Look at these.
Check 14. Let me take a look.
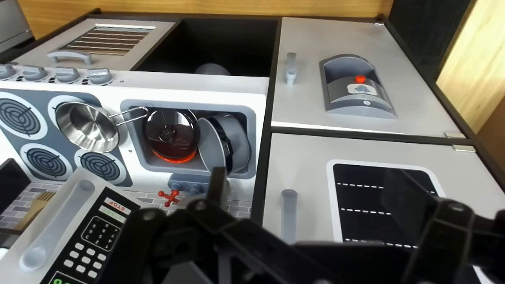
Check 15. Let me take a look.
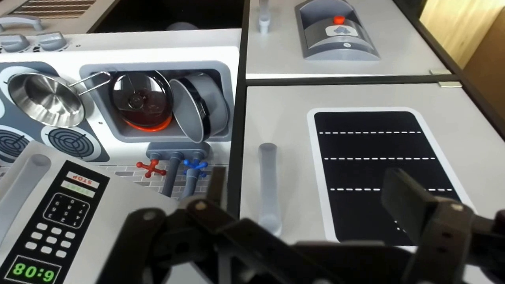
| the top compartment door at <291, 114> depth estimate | 35.0 cm |
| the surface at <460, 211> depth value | 11.2 cm |
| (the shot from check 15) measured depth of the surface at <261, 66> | 41.5 cm |
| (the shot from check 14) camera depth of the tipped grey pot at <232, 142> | 52.6 cm |
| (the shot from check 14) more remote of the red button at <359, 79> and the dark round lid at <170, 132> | the dark round lid |
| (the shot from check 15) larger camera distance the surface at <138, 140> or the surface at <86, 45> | the surface at <138, 140> |
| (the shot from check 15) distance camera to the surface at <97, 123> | 57.4 cm |
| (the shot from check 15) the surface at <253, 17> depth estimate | 52.5 cm |
